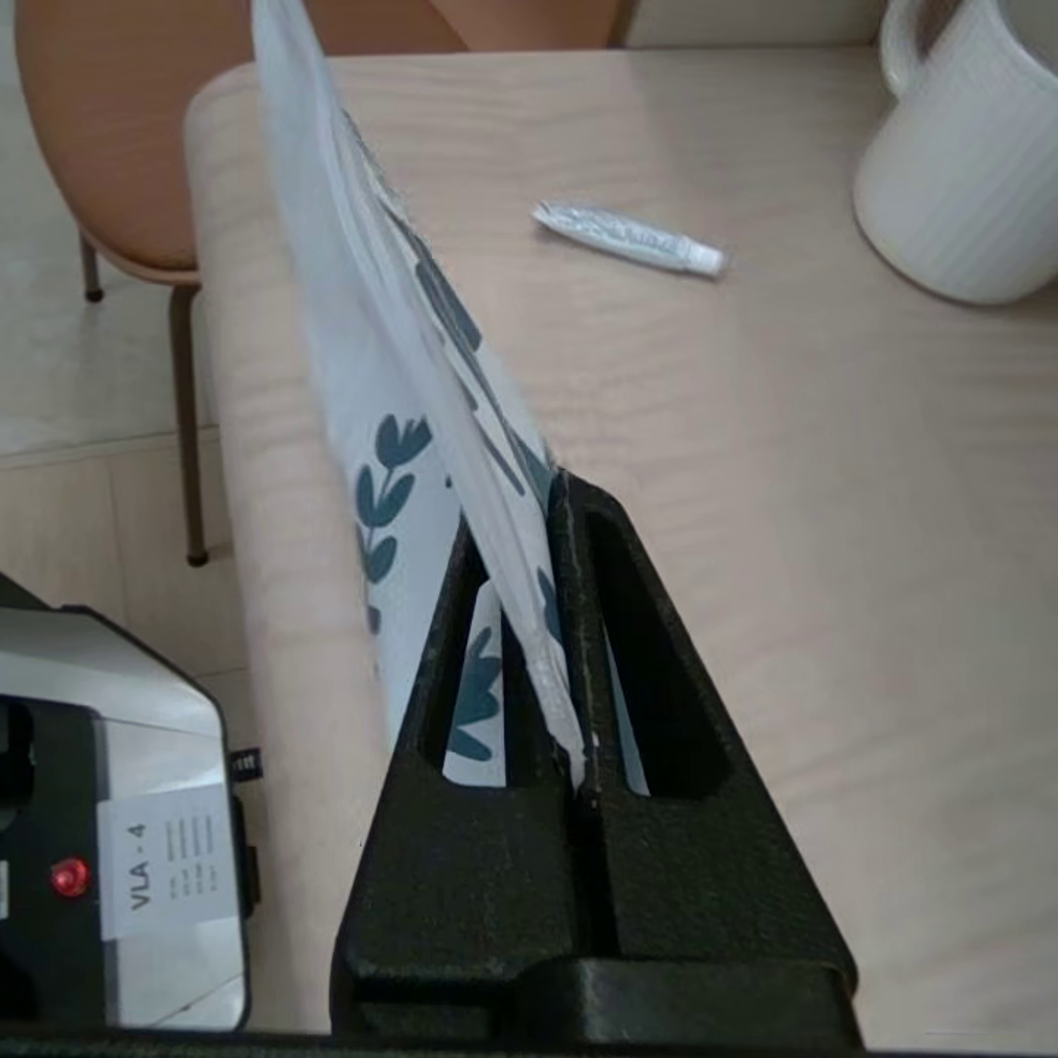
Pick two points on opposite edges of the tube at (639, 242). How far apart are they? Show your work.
Real size ≈ 7.6 cm
Edges: (535, 208), (723, 270)
Size in the image = √((723 - 535)² + (270 - 208)²) = 198 px
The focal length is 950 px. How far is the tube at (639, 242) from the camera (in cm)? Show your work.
Distance from the camera = focal length × real size / size in the image = 950 × 7.6 / 198 = 36.5 cm
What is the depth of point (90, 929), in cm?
70.5
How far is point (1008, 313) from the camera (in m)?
0.387
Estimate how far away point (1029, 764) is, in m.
0.302
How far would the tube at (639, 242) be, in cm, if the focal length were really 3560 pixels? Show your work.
Distance from the camera = focal length × real size / size in the image = 3560 × 7.6 / 198 = 136.6 cm
